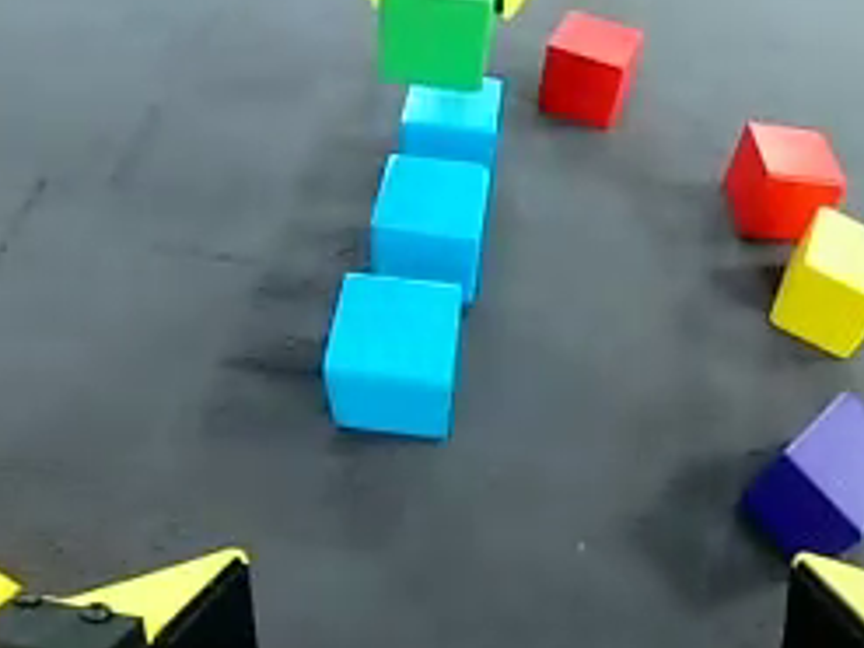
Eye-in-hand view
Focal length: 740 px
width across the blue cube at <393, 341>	0.032 meters.
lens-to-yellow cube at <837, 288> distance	0.207 meters.
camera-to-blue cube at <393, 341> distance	0.175 meters.
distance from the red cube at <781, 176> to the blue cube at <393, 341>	0.139 meters.
